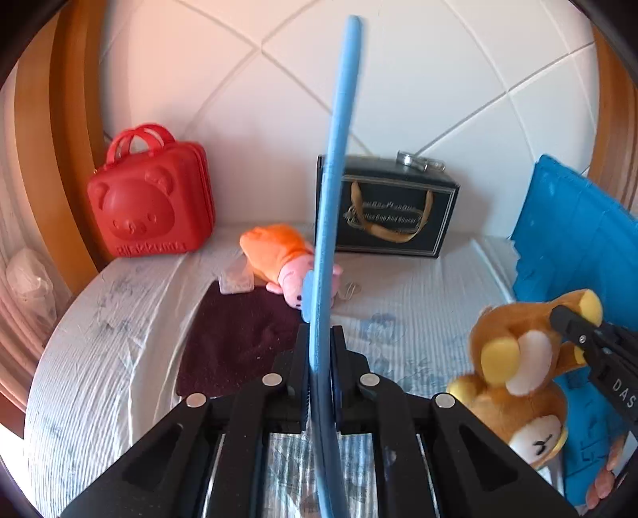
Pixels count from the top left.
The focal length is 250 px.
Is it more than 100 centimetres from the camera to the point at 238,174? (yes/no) No
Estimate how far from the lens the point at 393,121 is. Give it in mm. 451 millimetres
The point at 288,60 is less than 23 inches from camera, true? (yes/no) Yes
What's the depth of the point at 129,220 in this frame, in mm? 380 millimetres
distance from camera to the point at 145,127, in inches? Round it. 14 inches
